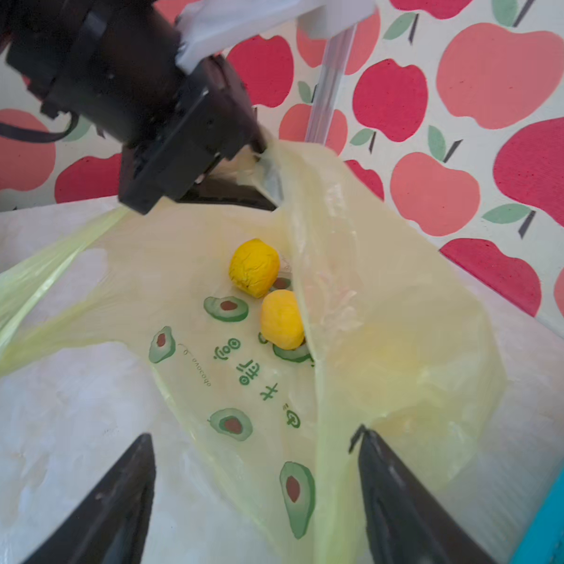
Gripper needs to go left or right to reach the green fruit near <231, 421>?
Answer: left
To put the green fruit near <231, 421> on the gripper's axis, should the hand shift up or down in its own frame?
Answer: down
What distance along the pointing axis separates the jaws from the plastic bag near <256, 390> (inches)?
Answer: 7.5
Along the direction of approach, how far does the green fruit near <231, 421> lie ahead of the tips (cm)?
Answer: 15.5
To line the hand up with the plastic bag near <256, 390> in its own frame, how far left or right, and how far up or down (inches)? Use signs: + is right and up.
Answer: (0.1, -7.0)
